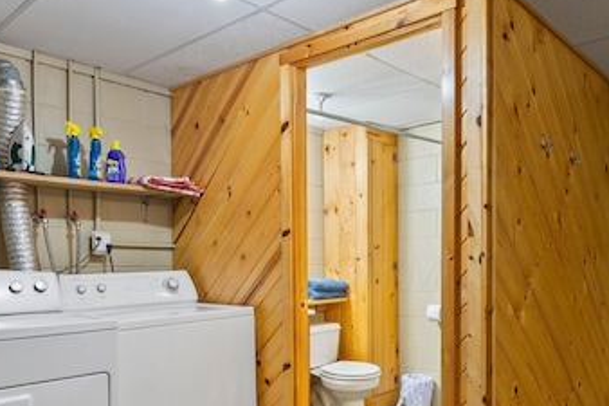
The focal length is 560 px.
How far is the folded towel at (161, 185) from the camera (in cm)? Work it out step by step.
Endpoints: (129, 180), (203, 191)
Actual size ≈ 39.5 cm
Size in pixels = sqrt((203 - 129)^2 + (191 - 180)^2) = 75 px
Depth = focal length * actual size / size in pixels = 560 * 39.5 / 75 = 294.9 cm
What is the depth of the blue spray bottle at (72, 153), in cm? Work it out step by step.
Endpoints: (72, 121), (74, 178)
Actual size ≈ 27.3 cm
Size in pixels = sqrt((74 - 72)^2 + (178 - 121)^2) = 57 px
Depth = focal length * actual size / size in pixels = 560 * 27.3 / 57 = 268.2 cm
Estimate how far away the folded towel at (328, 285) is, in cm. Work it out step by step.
Endpoints: (308, 283), (348, 286)
Actual size ≈ 29.3 cm
Size in pixels = sqrt((348 - 308)^2 + (286 - 283)^2) = 40 px
Depth = focal length * actual size / size in pixels = 560 * 29.3 / 40 = 410.2 cm
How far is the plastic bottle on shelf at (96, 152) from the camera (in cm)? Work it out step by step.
Endpoints: (96, 125), (95, 180)
Actual size ≈ 26.8 cm
Size in pixels = sqrt((96 - 95)^2 + (180 - 125)^2) = 55 px
Depth = focal length * actual size / size in pixels = 560 * 26.8 / 55 = 272.9 cm
